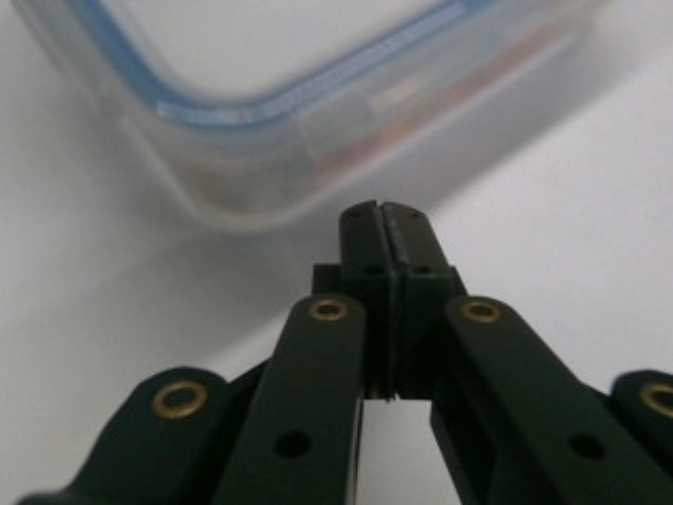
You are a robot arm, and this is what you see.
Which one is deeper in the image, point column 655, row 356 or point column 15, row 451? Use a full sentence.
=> Of the pair point column 15, row 451 and point column 655, row 356, the one farther out is point column 655, row 356.
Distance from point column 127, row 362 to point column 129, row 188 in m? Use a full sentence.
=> As the crow flies, point column 129, row 188 to point column 127, row 362 is 0.049m.
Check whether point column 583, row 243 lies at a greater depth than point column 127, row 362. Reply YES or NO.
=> YES
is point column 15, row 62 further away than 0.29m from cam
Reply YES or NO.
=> NO
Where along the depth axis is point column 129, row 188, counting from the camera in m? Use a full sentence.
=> As far as I can tell, point column 129, row 188 is 0.131m from the camera.
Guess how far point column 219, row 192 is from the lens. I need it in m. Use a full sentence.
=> Relative to the camera, point column 219, row 192 sits at a depth of 0.135m.
